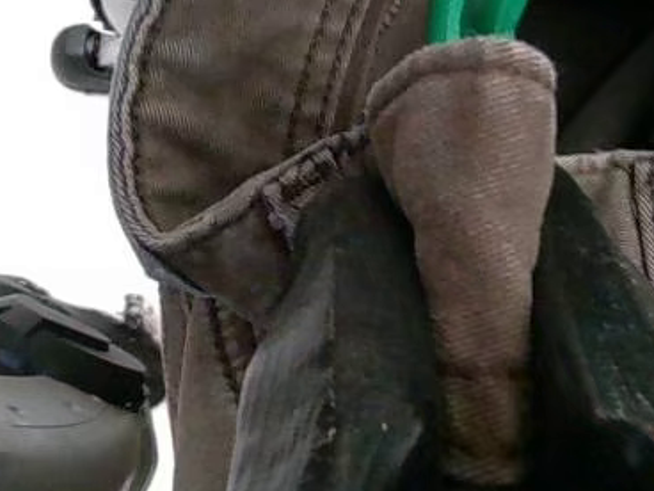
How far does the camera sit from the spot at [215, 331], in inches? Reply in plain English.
Measured from the camera, the spot at [215, 331] is 4.4 in away.
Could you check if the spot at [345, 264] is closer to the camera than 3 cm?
no
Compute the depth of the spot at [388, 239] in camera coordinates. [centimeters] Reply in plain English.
Along the camera's viewing axis, the spot at [388, 239] is 6.7 cm out.
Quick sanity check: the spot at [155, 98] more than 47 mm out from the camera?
yes
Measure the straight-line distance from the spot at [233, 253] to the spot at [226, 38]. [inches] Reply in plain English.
The 3D distance between the spot at [233, 253] and the spot at [226, 38] comes to 1.2 in.
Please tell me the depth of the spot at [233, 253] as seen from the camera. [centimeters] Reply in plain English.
The camera sees the spot at [233, 253] at a depth of 9.3 cm.
